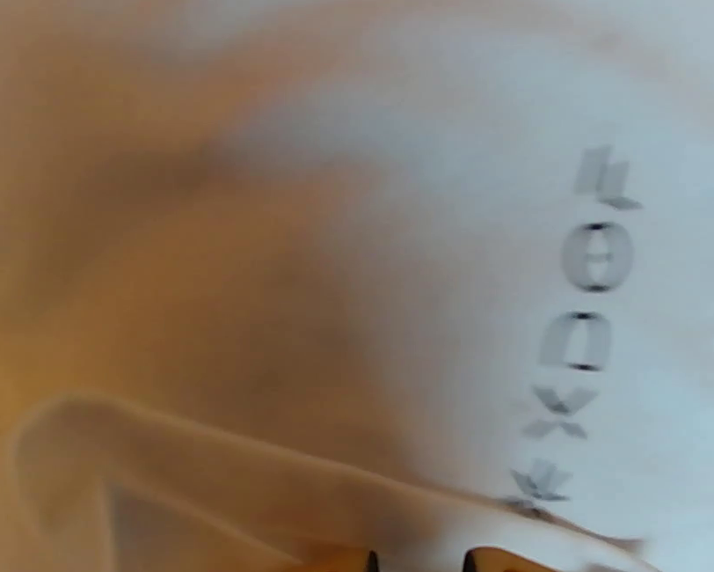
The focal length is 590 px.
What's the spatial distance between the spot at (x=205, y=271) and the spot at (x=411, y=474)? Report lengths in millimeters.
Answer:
47 millimeters.
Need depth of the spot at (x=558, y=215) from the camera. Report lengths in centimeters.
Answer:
10.1 centimeters.
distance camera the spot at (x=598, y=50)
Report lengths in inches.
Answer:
3.9 inches.
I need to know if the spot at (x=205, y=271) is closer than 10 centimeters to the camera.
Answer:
Yes.
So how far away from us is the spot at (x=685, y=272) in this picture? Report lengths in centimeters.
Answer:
11.8 centimeters.
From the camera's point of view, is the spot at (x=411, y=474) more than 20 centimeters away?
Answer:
No.
